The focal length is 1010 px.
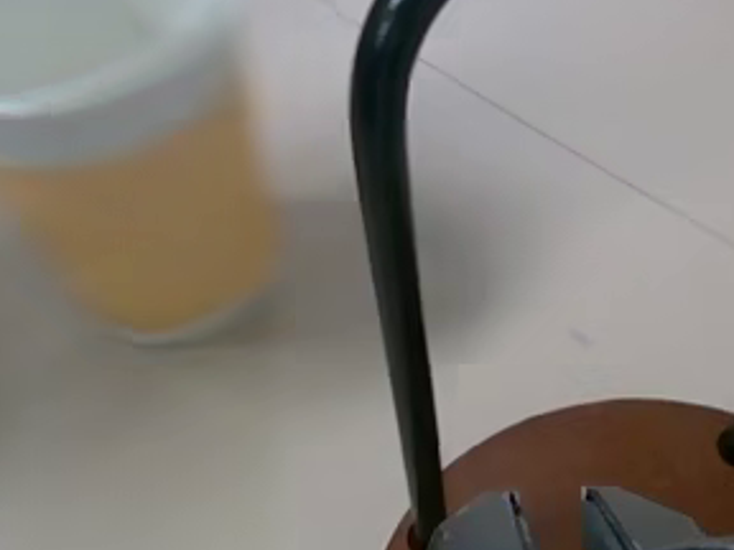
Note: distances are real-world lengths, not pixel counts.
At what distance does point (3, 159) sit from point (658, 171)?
0.576ft

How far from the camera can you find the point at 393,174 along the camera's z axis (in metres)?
0.096

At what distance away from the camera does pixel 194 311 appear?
25.7 centimetres

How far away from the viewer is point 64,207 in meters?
0.228

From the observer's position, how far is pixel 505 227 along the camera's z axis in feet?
0.932

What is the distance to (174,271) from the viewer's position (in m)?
0.245

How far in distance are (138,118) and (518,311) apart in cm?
10.8

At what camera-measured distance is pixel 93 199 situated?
0.225 meters

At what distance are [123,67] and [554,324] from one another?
4.76 inches

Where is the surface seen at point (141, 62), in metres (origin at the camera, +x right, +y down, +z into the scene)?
(-0.044, -0.042, 0.211)

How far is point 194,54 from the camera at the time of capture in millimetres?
214

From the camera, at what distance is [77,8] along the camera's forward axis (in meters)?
0.250

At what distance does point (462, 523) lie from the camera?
8.4 centimetres

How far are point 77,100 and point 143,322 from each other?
7.0 centimetres

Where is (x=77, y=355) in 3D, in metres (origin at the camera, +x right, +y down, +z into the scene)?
(-0.076, 0.022, 0.271)

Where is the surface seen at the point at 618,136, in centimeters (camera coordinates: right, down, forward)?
(7.5, -4.1, 30.4)
